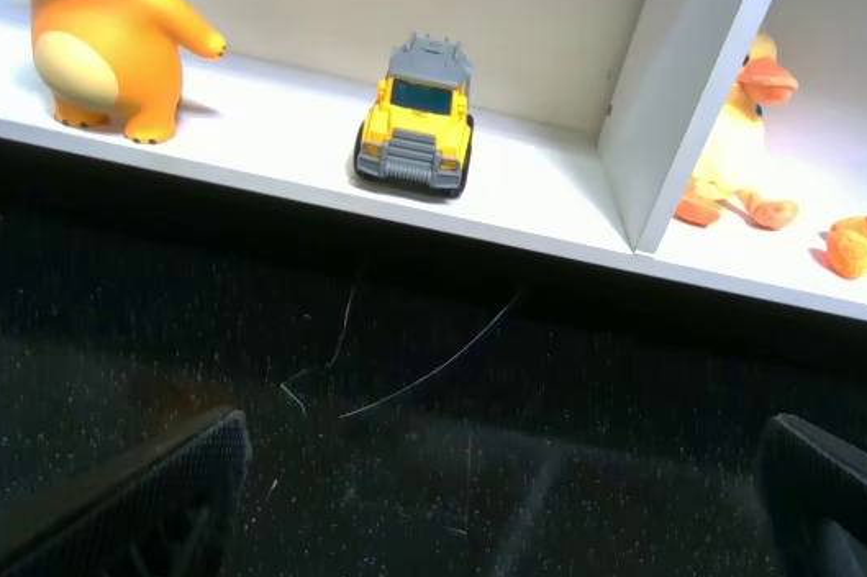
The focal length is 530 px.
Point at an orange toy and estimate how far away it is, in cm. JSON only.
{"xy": [108, 31], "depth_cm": 25.0}
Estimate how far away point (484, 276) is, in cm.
41.3
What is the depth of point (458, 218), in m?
0.29
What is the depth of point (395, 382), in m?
0.31
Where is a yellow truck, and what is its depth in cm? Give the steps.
Pixel: (418, 127)
Endpoints: (406, 182), (437, 42)
Apparent span = √((437 − 406)² + (182 − 42)²) = 143 px
Actual span ≈ 8.0 cm
Depth = focal length × actual span / apparent span = 530 × 8.0 / 143 = 29.7 cm
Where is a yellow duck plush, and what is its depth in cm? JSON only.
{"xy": [728, 177], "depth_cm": 35.2}
